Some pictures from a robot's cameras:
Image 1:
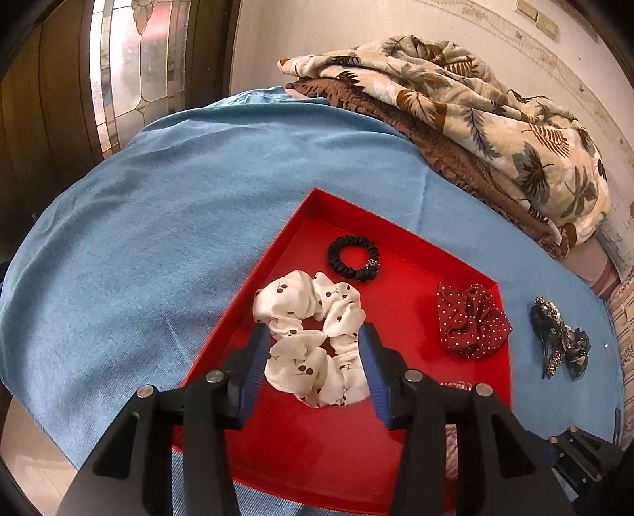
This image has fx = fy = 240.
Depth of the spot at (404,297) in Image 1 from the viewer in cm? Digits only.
21.5

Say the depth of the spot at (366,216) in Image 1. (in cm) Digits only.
23.0

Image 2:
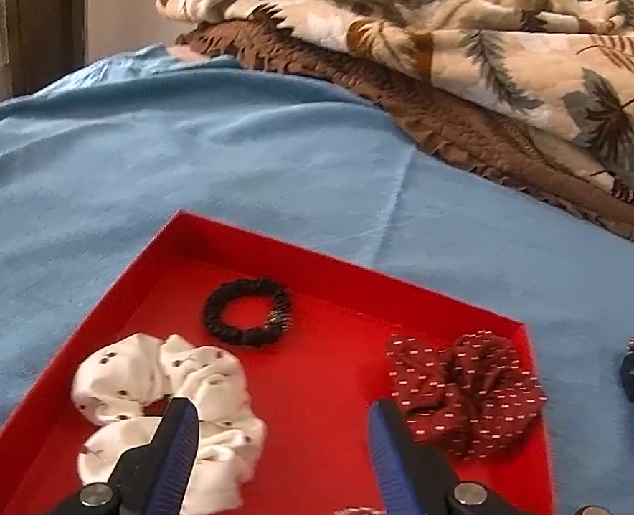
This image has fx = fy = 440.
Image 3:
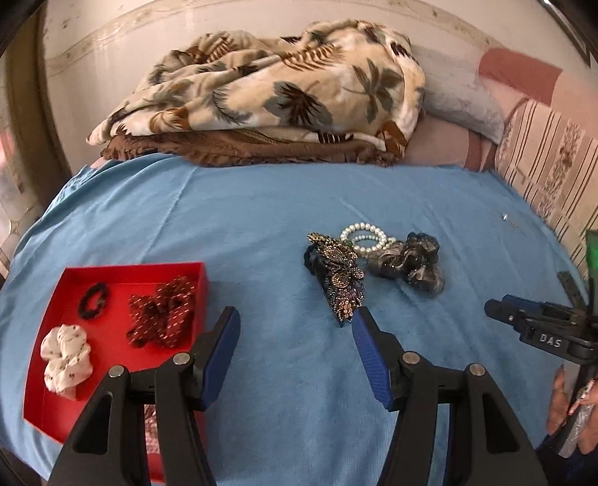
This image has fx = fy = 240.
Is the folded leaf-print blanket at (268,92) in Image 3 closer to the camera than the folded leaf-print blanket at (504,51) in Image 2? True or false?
True.

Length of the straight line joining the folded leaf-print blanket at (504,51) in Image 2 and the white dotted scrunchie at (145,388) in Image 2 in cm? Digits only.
54.3

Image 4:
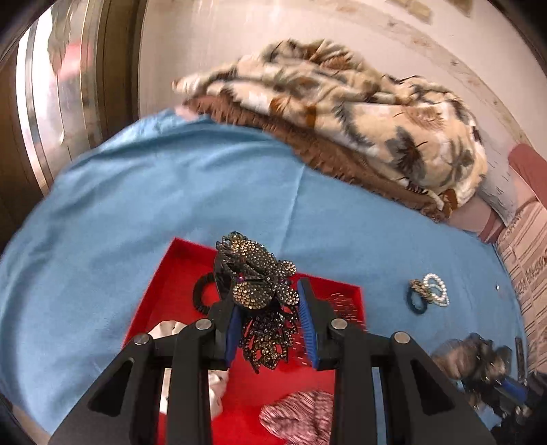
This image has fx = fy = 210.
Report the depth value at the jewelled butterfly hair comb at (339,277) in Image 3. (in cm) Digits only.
23.6

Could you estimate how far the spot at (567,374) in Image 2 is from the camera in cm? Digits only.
28.2

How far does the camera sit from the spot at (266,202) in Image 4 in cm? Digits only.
36.1

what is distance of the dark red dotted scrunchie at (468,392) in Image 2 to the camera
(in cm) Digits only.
21.5

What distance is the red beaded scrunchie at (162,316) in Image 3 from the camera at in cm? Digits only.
20.4

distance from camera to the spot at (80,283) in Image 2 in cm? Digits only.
24.9

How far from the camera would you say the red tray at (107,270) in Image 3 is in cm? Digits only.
23.2

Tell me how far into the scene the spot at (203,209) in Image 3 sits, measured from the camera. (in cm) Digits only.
38.0

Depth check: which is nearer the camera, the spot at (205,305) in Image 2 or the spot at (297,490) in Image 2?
spot at (297,490) in Image 2

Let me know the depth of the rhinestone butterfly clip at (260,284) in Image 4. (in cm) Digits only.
10.6

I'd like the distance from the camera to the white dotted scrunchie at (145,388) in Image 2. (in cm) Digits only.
17.1

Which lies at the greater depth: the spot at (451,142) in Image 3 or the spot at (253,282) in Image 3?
spot at (451,142) in Image 3

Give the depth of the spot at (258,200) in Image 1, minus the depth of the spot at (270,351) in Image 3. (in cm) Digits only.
3.8

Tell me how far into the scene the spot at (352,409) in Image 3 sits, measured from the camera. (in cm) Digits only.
17.3

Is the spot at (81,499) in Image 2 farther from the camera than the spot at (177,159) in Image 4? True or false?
False.

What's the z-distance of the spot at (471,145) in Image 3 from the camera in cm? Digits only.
55.7

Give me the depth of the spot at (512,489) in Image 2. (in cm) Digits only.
19.2

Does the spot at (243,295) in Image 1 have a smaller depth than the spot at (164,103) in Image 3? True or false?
True.

